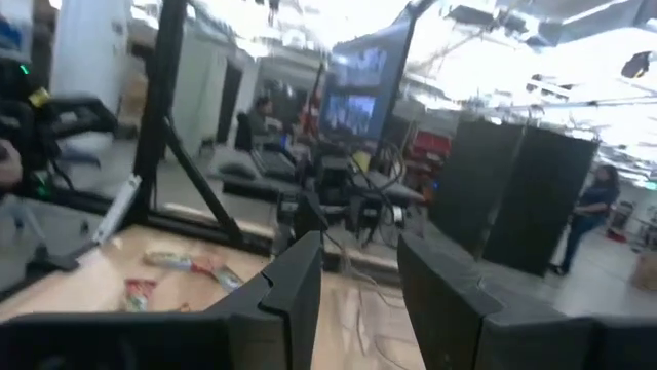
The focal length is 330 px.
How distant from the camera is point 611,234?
181.89 inches

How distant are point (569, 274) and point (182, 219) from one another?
521.9 centimetres

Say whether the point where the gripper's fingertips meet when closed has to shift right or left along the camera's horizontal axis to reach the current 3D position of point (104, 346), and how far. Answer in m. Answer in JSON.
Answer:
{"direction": "left", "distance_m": 0.035}

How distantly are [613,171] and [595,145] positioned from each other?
0.535 meters

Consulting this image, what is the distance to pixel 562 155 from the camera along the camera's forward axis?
12.756ft

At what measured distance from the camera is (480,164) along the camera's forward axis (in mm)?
4344

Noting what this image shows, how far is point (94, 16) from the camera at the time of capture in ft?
10.803

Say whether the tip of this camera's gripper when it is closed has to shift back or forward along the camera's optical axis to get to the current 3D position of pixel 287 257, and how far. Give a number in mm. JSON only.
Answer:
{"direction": "back", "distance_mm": 25}

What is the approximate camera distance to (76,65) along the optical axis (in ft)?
10.795

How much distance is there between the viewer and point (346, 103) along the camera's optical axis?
1.348 meters

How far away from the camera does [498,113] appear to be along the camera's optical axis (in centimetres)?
479.6

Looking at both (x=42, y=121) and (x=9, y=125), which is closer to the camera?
(x=9, y=125)

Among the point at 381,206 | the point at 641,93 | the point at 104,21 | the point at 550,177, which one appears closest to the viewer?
the point at 381,206

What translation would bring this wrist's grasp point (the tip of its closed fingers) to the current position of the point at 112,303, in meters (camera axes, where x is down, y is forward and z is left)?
(0.145, 0.360, 0.319)

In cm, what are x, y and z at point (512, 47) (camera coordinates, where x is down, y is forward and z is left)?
(-196.5, 462.3, -256.8)

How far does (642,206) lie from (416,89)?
3413 millimetres

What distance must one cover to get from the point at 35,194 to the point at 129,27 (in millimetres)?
3791

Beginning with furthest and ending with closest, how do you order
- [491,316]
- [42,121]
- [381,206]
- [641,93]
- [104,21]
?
[641,93]
[104,21]
[42,121]
[381,206]
[491,316]

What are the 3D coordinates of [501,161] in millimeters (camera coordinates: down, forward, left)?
(-322, 4061, -2108)

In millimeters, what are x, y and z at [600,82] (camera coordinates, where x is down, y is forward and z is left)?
(-1448, 4526, -3717)

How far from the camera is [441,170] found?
5.010 m

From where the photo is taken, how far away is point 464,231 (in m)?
4.410

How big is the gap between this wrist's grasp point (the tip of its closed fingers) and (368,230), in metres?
0.508

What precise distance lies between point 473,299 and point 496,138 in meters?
4.680

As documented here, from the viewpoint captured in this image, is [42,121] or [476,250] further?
[476,250]

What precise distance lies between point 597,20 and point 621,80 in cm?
86.8

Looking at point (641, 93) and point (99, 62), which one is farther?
point (641, 93)
